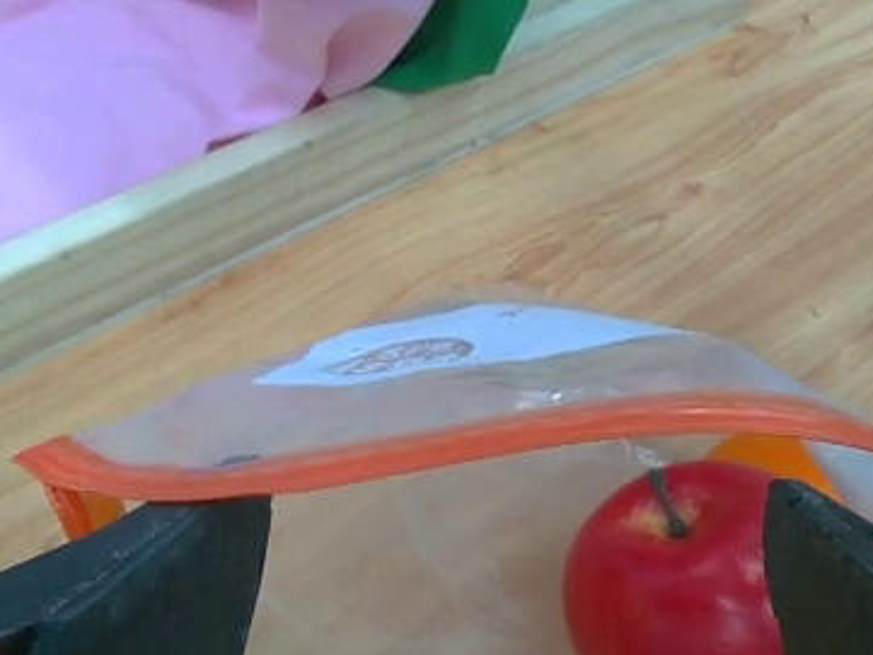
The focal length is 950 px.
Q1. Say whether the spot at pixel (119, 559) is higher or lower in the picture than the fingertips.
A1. lower

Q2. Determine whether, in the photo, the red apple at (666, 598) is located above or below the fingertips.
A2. below

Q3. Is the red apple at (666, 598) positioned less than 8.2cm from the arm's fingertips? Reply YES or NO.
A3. NO

